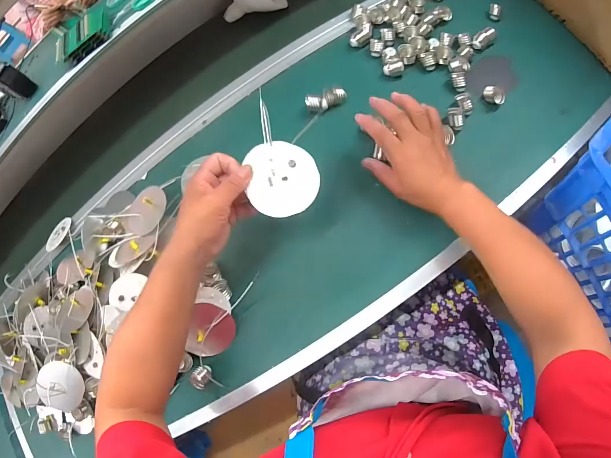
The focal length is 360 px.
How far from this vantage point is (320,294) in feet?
1.47

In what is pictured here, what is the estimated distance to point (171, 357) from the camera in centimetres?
31.2

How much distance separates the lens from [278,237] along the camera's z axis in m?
0.46

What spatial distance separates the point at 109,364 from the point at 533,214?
2.128ft

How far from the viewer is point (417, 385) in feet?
0.95

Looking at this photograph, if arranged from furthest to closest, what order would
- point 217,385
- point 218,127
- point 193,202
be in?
1. point 218,127
2. point 217,385
3. point 193,202

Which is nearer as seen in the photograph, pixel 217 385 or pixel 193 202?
pixel 193 202

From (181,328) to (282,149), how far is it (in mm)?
208

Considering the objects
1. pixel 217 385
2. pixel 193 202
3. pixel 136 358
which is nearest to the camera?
pixel 136 358

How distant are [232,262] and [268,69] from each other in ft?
1.04

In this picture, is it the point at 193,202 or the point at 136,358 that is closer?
the point at 136,358

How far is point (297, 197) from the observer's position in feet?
1.16

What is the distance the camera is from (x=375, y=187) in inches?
18.21

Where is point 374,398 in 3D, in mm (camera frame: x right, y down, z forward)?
(67, 156, 301)

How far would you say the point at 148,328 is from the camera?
28.8 centimetres

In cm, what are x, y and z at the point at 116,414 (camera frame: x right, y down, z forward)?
(-16.7, 16.7, 25.4)

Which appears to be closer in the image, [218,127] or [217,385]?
[217,385]

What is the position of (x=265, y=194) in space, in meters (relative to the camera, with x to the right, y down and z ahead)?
(-0.040, -0.036, 0.359)

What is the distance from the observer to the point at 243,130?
53.0 centimetres

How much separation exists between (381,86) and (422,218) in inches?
8.15

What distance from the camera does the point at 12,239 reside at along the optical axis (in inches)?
27.29

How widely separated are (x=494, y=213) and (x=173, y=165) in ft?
1.50

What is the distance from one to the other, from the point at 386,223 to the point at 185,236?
25.7 centimetres
